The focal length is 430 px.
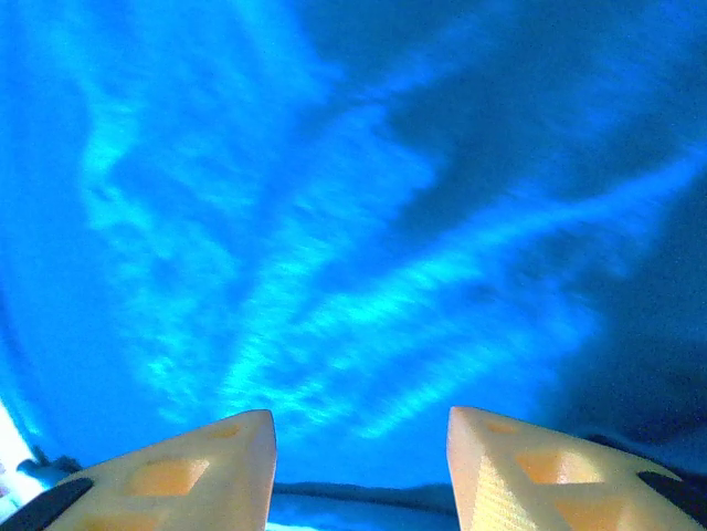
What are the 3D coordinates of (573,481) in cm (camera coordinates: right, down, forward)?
(3.5, 3.5, 6.9)

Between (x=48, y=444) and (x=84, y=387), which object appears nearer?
(x=84, y=387)

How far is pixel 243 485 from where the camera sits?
71 millimetres

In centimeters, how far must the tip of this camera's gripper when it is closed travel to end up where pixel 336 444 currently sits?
7.7

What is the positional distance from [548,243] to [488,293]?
20 millimetres

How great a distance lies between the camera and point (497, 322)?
0.11m

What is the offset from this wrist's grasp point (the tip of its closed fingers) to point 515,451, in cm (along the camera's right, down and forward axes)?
(2.5, -0.5, -2.3)

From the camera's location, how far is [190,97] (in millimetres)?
137

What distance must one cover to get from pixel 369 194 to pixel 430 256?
23mm

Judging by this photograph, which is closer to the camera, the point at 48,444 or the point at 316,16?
the point at 316,16

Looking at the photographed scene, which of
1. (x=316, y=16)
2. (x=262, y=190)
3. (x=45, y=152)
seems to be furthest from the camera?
(x=45, y=152)

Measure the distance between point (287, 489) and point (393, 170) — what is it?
0.15 meters

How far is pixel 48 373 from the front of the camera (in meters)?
0.28

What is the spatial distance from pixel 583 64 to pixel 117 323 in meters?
0.22

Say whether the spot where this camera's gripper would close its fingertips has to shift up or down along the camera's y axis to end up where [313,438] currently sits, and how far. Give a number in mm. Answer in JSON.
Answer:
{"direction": "down", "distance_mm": 32}

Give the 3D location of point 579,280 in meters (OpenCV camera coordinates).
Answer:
(0.051, 0.004, 0.098)

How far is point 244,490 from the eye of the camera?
7.1 centimetres

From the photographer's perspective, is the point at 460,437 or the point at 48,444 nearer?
the point at 460,437

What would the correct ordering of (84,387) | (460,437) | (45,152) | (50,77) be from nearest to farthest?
1. (460,437)
2. (50,77)
3. (45,152)
4. (84,387)

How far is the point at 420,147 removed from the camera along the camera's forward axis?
0.10 m

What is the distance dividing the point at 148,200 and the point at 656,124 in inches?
6.31

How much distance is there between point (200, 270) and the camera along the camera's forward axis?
165 mm

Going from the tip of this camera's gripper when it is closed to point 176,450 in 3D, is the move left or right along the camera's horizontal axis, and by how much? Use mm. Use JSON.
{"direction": "left", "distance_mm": 31}

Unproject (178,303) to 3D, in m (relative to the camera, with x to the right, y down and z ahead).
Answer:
(-0.074, 0.016, 0.179)

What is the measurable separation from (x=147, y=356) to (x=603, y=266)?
0.654 feet

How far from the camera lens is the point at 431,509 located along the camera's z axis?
0.494 feet

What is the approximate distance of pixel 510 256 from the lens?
0.10 m
